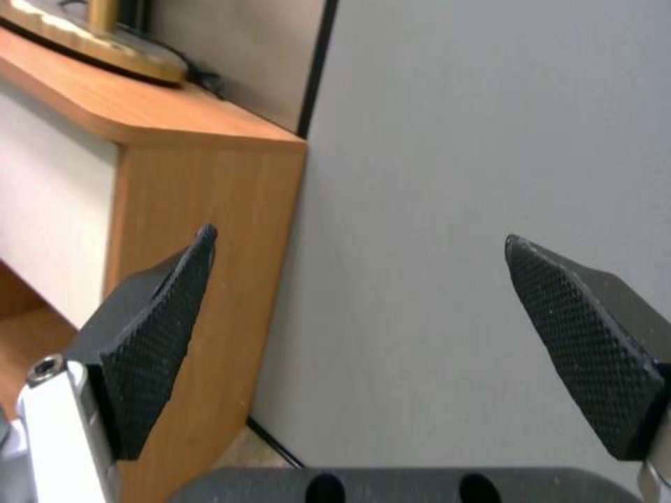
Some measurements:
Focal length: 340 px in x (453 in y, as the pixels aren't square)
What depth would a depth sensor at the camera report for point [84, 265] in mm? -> 276
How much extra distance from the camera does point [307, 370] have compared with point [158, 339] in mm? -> 482
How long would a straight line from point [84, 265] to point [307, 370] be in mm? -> 362
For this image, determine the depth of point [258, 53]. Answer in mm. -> 548
